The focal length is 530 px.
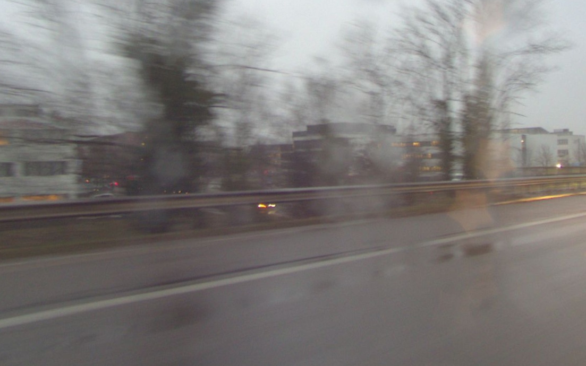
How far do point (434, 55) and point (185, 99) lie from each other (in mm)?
15075

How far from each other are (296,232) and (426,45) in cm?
1481

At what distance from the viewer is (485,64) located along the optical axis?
2465 centimetres

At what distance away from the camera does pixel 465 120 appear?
25.9 meters

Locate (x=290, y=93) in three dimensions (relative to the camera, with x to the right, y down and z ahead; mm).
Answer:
(-136, -4271, 26076)

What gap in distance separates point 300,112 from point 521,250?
22.6 m

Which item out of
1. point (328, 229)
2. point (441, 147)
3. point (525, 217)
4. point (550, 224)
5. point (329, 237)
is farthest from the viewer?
point (441, 147)

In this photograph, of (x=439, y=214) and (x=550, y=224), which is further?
(x=439, y=214)

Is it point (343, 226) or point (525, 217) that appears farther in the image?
point (525, 217)

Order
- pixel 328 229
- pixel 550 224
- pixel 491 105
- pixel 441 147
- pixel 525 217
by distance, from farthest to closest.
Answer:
pixel 491 105, pixel 441 147, pixel 525 217, pixel 550 224, pixel 328 229

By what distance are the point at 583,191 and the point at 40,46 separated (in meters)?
21.3

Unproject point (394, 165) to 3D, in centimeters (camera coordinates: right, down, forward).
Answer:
(454, -78, 2414)

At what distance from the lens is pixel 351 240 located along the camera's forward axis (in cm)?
982

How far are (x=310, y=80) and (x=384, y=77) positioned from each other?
3699 millimetres

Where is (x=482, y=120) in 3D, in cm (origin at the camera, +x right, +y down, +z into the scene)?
(855, -277, 2444)

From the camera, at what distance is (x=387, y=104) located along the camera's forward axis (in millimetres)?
25233

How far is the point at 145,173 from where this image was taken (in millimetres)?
17172

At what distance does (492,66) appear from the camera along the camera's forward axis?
85.1 feet

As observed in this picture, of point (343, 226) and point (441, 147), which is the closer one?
point (343, 226)

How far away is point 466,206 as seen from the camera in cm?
1605

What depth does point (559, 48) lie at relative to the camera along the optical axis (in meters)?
23.6

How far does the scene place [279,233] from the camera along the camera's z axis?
10501mm

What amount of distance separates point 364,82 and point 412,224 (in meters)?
14.2
